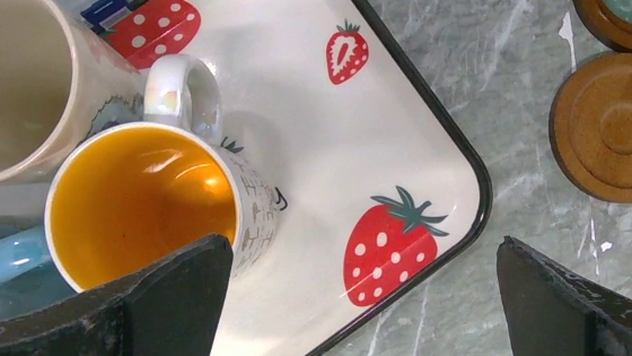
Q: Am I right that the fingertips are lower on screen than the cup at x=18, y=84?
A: yes
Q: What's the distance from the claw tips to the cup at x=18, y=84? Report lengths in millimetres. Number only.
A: 231
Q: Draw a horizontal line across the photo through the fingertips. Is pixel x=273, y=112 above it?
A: yes
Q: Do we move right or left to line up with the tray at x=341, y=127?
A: left
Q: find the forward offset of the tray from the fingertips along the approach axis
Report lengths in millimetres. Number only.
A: 169
